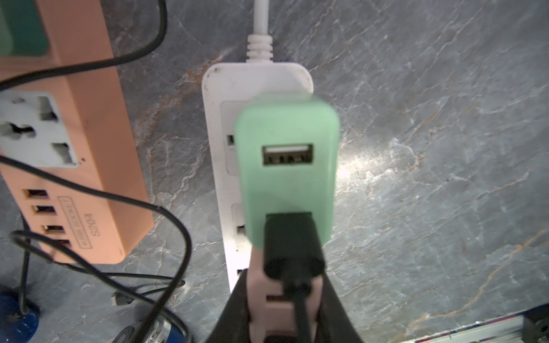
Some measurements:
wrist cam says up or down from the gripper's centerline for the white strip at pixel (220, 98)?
up
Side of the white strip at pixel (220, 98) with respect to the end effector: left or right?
left
